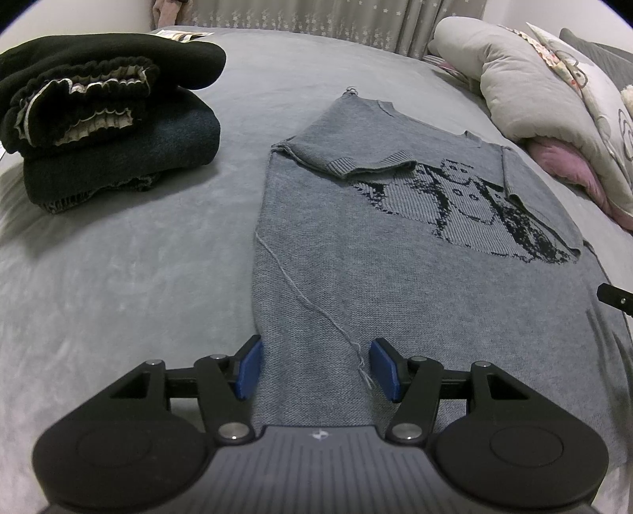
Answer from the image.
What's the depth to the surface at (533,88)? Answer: Roughly 44.5 centimetres.
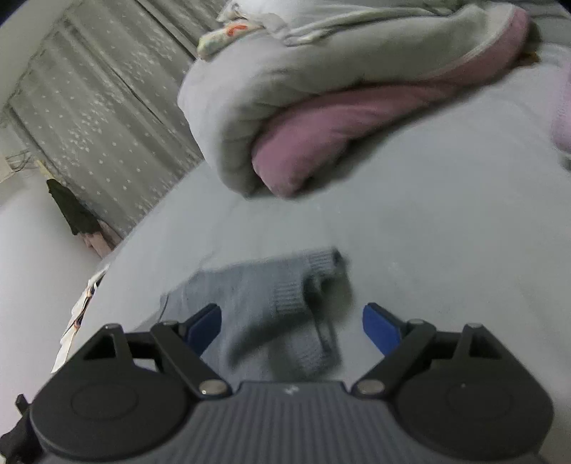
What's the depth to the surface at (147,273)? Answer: Roughly 52.8 centimetres.
